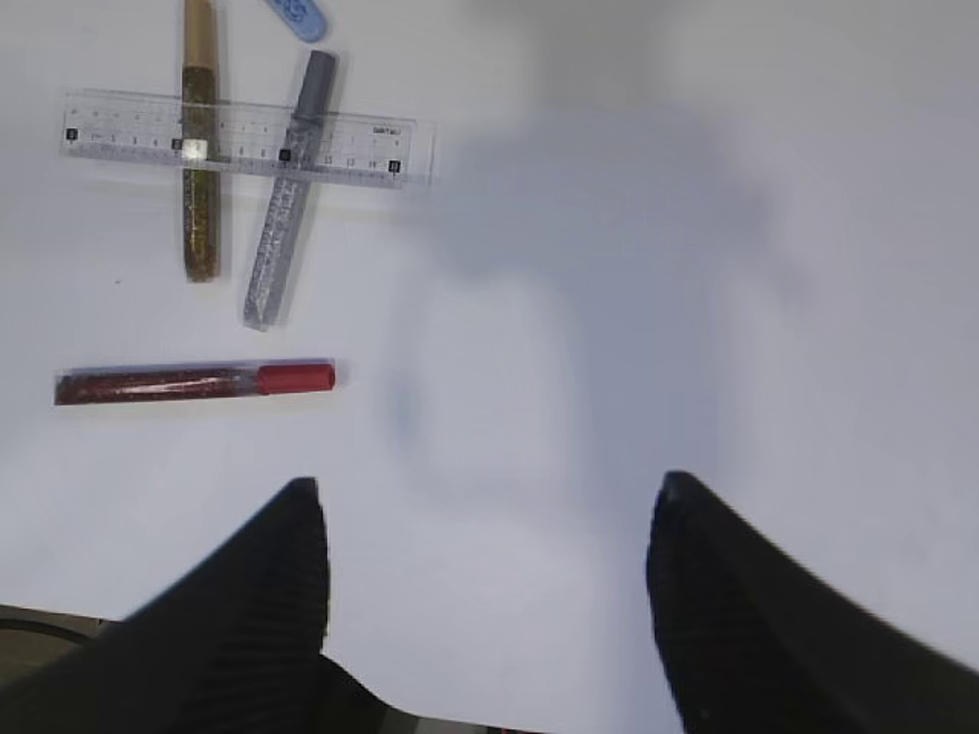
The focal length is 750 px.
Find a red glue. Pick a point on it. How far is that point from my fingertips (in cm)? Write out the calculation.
Where the fingertips would meet: pixel (486, 495), depth ≈ 12.1 cm
Red glue: pixel (190, 383), depth ≈ 34.9 cm
Forward = object depth - fingertip depth = 34.9 - 12.1 = 22.8 cm
Right of the fingertips ≈ -13.9 cm
Down from the fingertips ≈ -0.5 cm
Distance = √(forward² + right² + down²) = √(22.8² + (-13.9)² + (-0.5)²) = 26.7 cm
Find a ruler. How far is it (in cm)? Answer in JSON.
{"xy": [245, 142], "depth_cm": 35.3}
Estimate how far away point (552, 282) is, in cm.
35.1
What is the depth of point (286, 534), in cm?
9.6
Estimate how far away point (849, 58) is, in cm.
34.3
